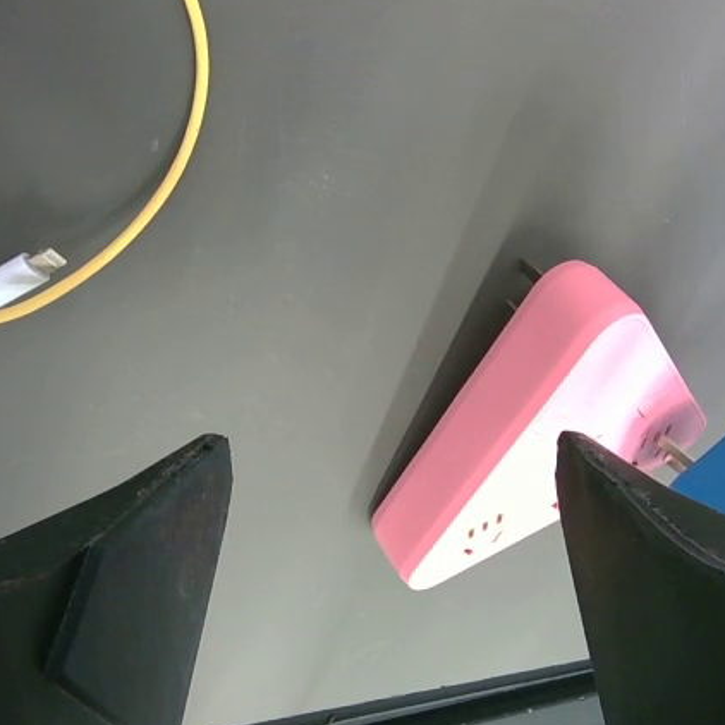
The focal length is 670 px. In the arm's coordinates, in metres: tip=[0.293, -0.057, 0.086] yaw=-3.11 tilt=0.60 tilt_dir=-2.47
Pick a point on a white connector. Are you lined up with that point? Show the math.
White connector: pixel (9, 277)
Spot straight below the gripper: (279, 322)
Gap right in the image ≈ -0.067 m
Gap up in the image ≈ 0.032 m
Image right, in the arm's axes = (cos(yaw), sin(yaw)) = (cos(-3.11), sin(-3.11)) = (-1.000, -0.032)
Image up, in the arm's axes = (-sin(yaw), cos(yaw)) = (0.032, -1.000)
Move = gap right * image right + gap up * image up = -0.067 * (-1.000, -0.032) + 0.032 * (0.032, -1.000) = (0.068, -0.030) m
Target = tip + move = (0.293, -0.057) + (0.068, -0.030) = (0.361, -0.087) m
Distance to move = sqrt(0.068^2 + (-0.030)^2) = 0.074 m
Lined up (within 0.02 m)? 0.074 >= 0.02, so no
